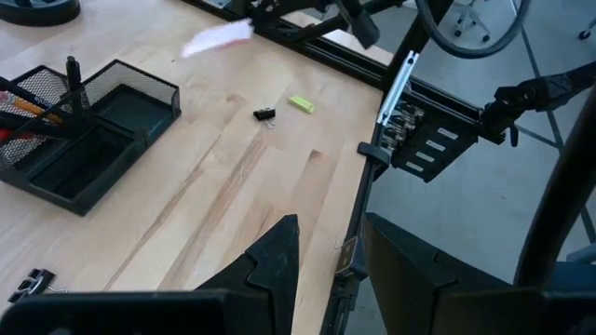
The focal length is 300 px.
With the spot at (286, 183) as zero, what's the depth of the spot at (368, 65)? Use cm.
Around 22.9cm.
I'd like the distance from the camera to the spot at (334, 53). Use cm.
Around 67.9cm.
What's the length of the vector from the spot at (368, 65) to the spot at (156, 134)? Use cm.
Around 47.3cm.
What depth would a depth sensor at the camera report for the spot at (469, 154)? Use cm.
Around 198.4cm.
Can you tell how far the spot at (31, 25) is from the camera? Use cm.
Around 49.5cm.
